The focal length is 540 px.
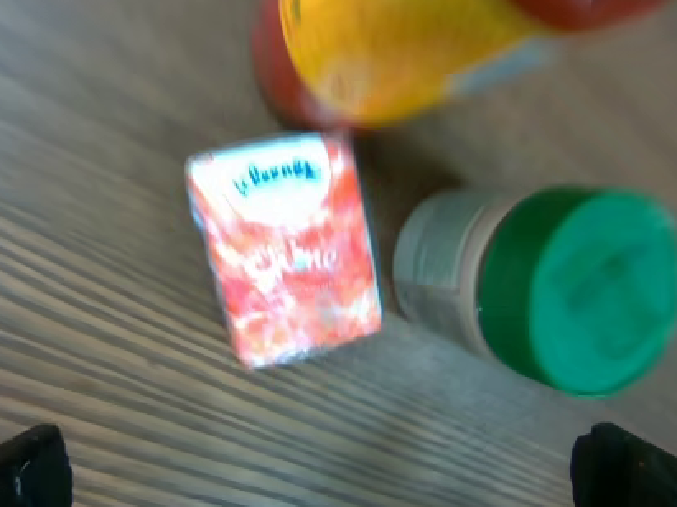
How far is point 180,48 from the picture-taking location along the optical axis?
193 mm

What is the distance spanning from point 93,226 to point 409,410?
6.23 inches

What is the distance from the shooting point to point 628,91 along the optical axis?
0.288 m

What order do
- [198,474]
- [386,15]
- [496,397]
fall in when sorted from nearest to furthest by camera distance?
[386,15], [198,474], [496,397]

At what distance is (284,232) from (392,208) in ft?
0.219

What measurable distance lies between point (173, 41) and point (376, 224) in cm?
10.7

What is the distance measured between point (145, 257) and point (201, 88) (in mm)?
66

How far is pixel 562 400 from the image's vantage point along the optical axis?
0.289 m

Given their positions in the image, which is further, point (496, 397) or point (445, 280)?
point (496, 397)

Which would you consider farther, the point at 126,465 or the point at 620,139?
the point at 620,139

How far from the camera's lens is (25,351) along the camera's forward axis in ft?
0.594

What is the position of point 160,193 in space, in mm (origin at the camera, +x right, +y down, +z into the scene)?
(-65, -22, 195)

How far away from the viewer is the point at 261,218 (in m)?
0.181

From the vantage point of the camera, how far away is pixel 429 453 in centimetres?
25.6

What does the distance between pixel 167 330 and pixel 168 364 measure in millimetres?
14

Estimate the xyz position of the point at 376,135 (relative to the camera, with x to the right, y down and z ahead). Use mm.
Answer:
(16, -50, 228)

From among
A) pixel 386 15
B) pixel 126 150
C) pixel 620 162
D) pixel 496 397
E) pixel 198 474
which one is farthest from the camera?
pixel 620 162

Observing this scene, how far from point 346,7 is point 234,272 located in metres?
0.090

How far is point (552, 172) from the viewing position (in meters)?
0.271

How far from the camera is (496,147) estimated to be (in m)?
0.255

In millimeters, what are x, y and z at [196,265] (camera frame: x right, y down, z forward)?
(-54, 5, 202)

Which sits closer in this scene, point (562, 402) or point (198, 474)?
point (198, 474)

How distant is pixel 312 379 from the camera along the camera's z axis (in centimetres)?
22.7
